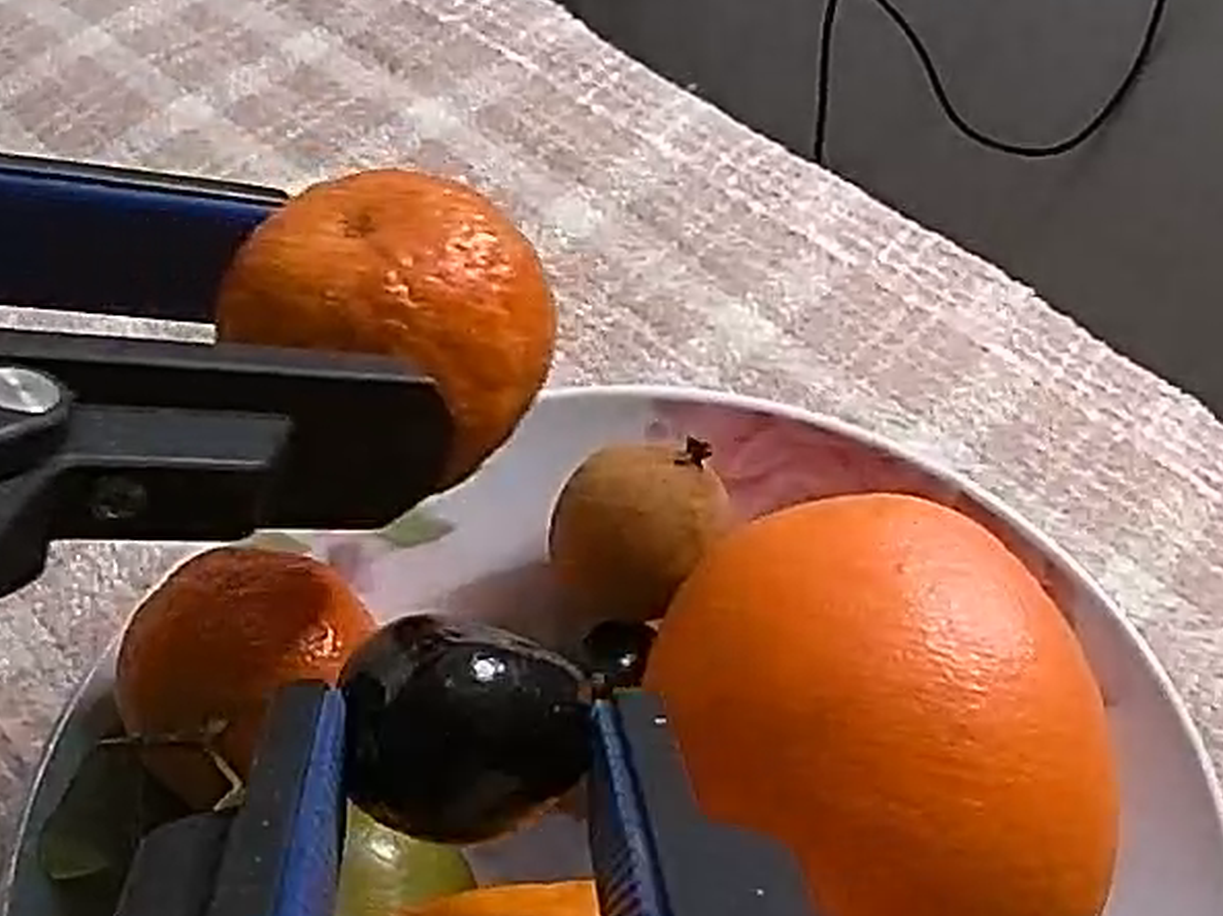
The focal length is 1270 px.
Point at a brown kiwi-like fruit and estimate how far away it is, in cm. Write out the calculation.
Location: (644, 508)
Edges: (573, 600), (696, 440)
Span in the image = sqrt((696 - 573)**2 + (600 - 440)**2) = 202 px
Actual span ~ 3.1 cm
Distance from the camera = focal length * actual span / span in the image = 1270 * 3.1 / 202 = 19.5 cm
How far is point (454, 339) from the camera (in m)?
0.14
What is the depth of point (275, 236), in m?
0.14
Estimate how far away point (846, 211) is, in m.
0.29
